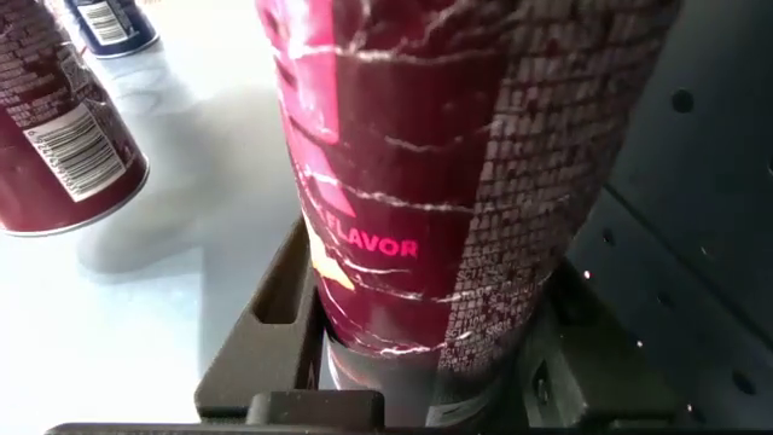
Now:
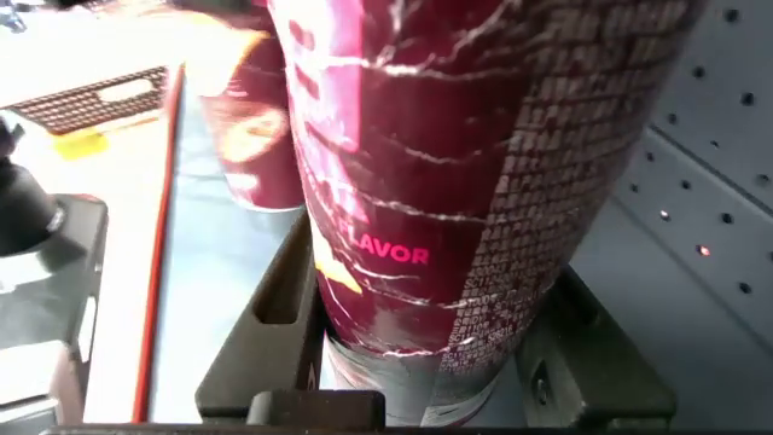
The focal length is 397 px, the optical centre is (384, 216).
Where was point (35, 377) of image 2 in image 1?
out of view
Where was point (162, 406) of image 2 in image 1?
out of view
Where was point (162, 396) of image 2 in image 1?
out of view
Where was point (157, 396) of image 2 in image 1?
out of view
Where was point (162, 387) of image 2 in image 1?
out of view
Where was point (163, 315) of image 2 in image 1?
out of view
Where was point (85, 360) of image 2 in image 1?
out of view
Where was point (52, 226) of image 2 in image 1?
out of view
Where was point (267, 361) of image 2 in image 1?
on the gripper
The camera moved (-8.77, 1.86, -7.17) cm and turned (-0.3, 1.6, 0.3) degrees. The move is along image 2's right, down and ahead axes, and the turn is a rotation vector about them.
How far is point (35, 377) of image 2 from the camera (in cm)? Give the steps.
Same point in image 1: out of view, so can't triangulate
Depth ≈ 34.2 cm
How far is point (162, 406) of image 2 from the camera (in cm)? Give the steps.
Same point in image 1: out of view, so can't triangulate
Depth ≈ 19.7 cm
